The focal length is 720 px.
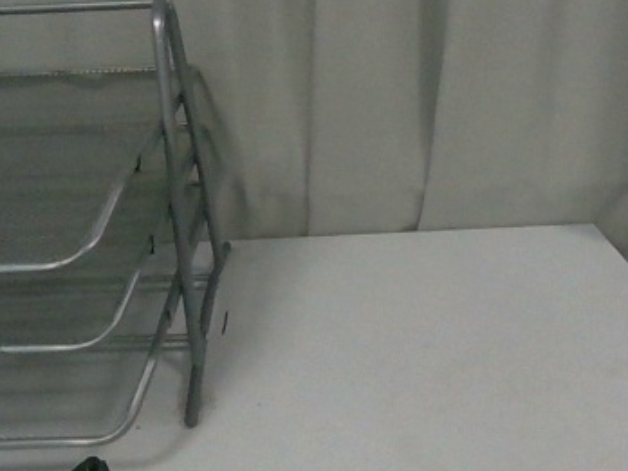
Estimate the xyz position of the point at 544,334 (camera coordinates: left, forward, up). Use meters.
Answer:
(-0.192, 0.595, -0.083)

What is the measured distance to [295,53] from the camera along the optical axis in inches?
26.50

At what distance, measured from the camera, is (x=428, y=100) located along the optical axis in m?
0.697

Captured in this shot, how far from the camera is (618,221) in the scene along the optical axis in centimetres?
76.4

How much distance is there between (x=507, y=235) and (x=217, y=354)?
35.0 centimetres

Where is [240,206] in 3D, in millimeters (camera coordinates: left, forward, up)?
(75, 743, 28)

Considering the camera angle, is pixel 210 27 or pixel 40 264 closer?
pixel 40 264

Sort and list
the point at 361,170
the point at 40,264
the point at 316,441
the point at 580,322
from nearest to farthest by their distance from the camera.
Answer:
1. the point at 40,264
2. the point at 316,441
3. the point at 580,322
4. the point at 361,170

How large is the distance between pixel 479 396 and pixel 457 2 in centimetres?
34.1

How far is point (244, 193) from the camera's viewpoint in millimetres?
736

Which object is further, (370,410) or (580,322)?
(580,322)

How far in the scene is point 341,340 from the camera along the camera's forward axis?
0.595m

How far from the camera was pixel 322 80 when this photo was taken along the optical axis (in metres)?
0.674

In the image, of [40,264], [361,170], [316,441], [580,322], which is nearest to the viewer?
[40,264]

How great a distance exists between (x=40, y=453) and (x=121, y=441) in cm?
5.6

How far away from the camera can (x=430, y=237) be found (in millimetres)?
762

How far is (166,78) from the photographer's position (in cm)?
50.2

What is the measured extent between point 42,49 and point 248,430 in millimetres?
397

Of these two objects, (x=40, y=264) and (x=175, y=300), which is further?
(x=175, y=300)

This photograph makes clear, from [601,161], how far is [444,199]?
6.41 inches

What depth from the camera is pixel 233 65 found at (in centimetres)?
67.2

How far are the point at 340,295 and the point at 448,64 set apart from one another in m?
0.231

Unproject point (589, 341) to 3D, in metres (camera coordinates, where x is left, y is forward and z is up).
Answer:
(-0.227, 0.585, -0.088)
